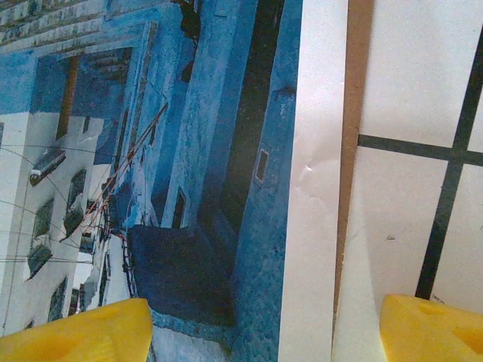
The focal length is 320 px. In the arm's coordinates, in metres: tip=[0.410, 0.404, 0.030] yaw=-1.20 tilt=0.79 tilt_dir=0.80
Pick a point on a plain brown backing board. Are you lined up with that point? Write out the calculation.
Plain brown backing board: pixel (360, 11)
Spot straight below the gripper: (278, 309)
Offset right in the image ≈ 0.035 m
Offset up in the image ≈ 0.100 m
Image right, in the arm's axes = (cos(yaw), sin(yaw)) = (cos(-1.20), sin(-1.20)) = (0.362, -0.932)
Image up, in the arm's axes = (-sin(yaw), cos(yaw)) = (0.932, 0.362)
Move = offset right × image right + offset up × image up = 0.035 × (0.362, -0.932) + 0.100 × (0.932, 0.362) = (0.106, 0.004) m
New position = tip + move = (0.410, 0.404) + (0.106, 0.004) = (0.516, 0.408) m
Length of the move = √(0.106² + 0.004²) = 0.106 m
Lined up (within 0.02 m)? 0.106 ≥ 0.02, so no
